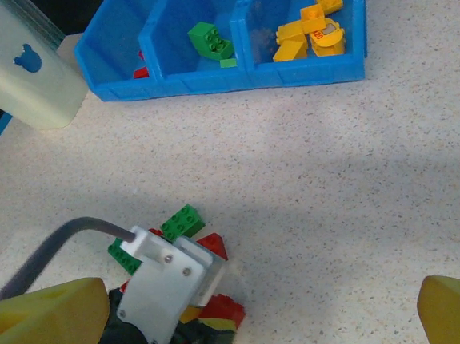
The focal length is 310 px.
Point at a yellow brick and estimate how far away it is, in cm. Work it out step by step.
Position in the image: (290, 50)
Endpoints: (277, 51), (305, 48)
Apparent size = √((305 - 277)² + (51 - 48)²) = 28 px
Actual size ≈ 4.1 cm
Depth = focal length · actual size / apparent size = 310 · 4.1 / 28 = 45.4 cm
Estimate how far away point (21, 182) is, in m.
0.589
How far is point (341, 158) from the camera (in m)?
0.381
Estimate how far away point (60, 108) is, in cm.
59.8
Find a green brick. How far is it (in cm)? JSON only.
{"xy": [186, 222], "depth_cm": 39.2}
